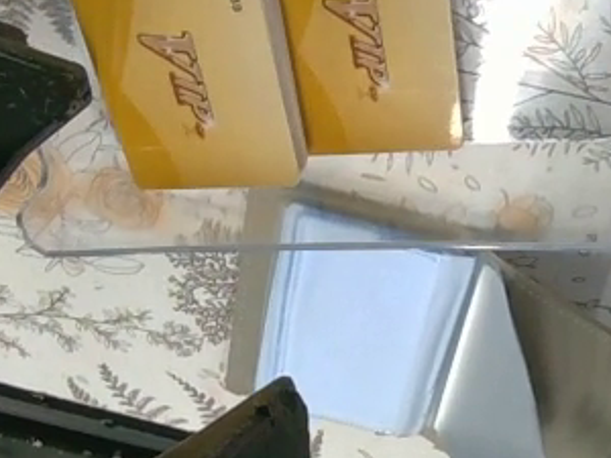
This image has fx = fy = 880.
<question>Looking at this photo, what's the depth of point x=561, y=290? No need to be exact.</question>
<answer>31 centimeters.</answer>
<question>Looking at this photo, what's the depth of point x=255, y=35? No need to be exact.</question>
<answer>25 centimeters.</answer>
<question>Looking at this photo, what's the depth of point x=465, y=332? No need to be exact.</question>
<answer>32 centimeters.</answer>
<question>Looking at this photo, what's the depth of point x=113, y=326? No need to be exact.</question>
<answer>38 centimeters.</answer>
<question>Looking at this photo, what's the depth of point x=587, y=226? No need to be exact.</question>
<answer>29 centimeters.</answer>
